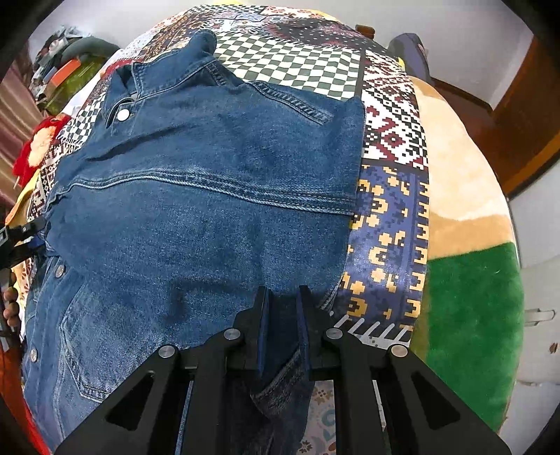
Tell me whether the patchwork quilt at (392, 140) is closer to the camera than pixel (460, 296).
Nope.
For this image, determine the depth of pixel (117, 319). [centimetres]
11.6 cm.
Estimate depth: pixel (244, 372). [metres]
0.064 m.
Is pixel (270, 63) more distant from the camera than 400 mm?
Nope.
